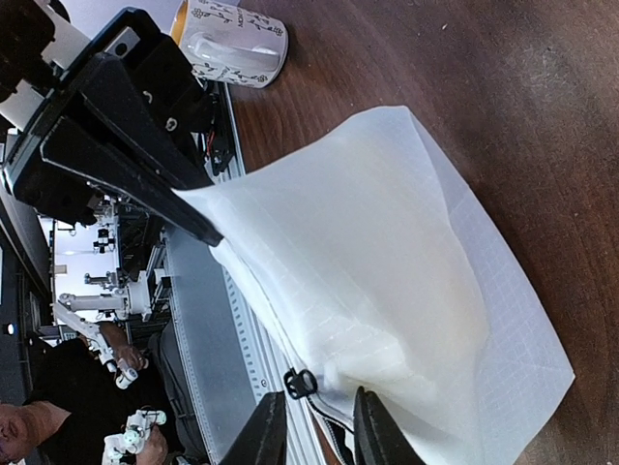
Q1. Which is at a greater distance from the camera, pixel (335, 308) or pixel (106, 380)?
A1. pixel (106, 380)

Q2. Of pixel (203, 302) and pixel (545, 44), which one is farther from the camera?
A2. pixel (203, 302)

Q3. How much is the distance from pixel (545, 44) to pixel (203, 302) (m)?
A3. 0.59

